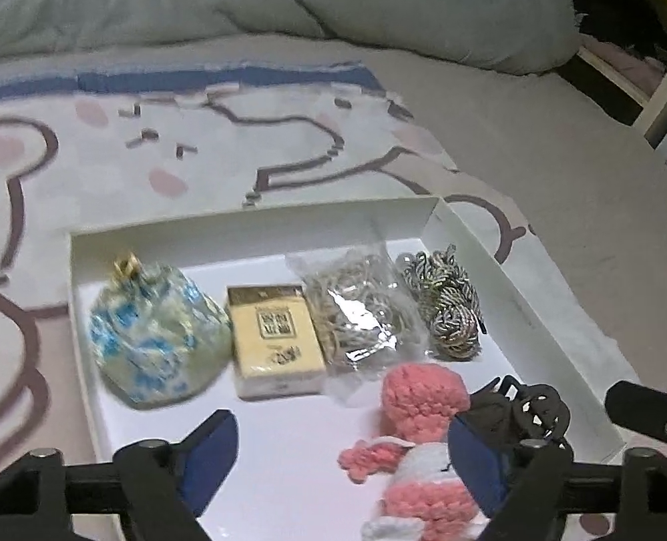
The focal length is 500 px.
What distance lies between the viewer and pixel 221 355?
0.305 metres

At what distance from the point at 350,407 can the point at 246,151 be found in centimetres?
28.8

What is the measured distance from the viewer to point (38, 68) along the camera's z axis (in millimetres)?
517

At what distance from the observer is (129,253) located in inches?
12.81

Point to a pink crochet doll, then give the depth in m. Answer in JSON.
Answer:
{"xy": [422, 452], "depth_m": 0.263}

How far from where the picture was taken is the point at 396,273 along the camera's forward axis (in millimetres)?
380

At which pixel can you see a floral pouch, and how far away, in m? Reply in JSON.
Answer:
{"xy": [155, 342], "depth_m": 0.280}

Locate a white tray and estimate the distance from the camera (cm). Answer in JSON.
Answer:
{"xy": [523, 312], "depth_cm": 38.0}

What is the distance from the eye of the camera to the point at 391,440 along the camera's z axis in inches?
11.14

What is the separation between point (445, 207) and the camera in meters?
0.443

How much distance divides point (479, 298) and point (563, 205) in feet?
1.090

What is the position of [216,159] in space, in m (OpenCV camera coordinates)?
(-0.114, -0.110, 0.470)

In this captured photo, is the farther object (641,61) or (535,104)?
(641,61)

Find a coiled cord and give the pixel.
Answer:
(445,302)

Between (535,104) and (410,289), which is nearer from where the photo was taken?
(410,289)

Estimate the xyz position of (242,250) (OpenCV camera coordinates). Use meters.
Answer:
(-0.070, -0.016, 0.380)

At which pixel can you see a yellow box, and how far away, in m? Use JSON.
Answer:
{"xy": [275, 349], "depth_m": 0.304}

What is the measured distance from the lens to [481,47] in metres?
0.919

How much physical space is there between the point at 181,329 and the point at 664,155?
1.136 meters

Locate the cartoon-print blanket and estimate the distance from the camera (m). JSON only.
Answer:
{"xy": [11, 172], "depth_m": 0.372}

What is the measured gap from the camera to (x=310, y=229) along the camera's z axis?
1.324 ft

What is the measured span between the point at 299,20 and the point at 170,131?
399 mm

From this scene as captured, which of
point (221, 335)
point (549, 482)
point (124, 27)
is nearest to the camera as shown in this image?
point (549, 482)
